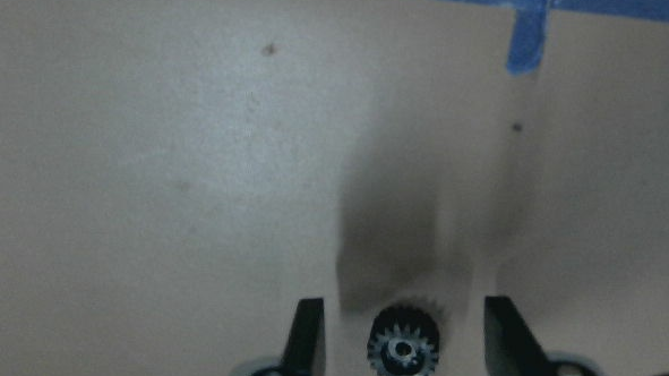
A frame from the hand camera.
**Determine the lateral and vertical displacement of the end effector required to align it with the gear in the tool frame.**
0.0 cm to the right, 0.7 cm down

